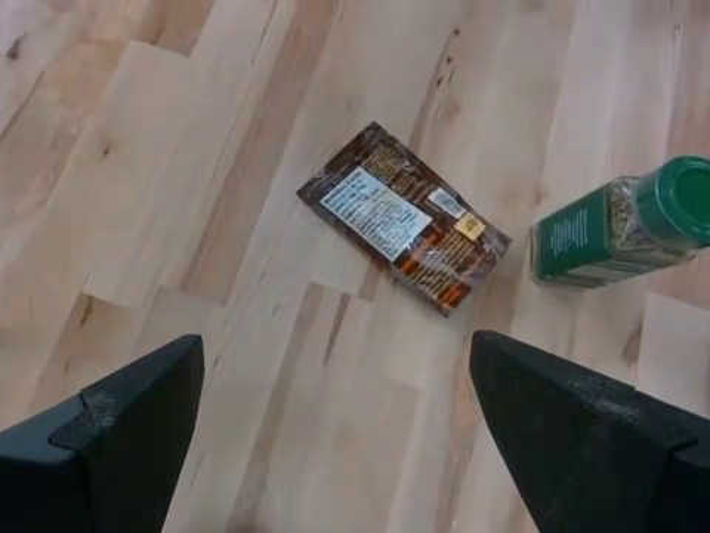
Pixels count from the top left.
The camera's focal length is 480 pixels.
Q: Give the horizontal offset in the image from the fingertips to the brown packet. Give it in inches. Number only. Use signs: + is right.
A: 2.6
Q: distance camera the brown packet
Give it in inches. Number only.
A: 12.2
